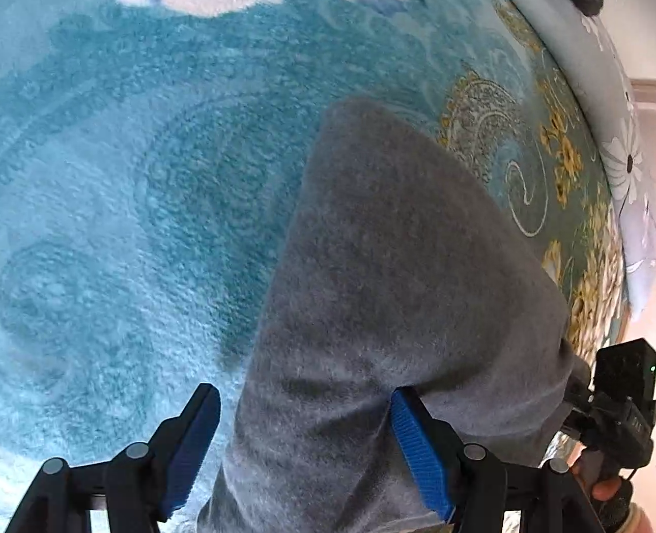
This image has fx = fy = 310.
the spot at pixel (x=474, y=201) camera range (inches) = 5
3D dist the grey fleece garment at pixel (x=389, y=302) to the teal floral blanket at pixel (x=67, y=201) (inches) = 5
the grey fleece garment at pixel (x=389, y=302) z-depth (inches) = 4
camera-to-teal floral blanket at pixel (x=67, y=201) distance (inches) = 3
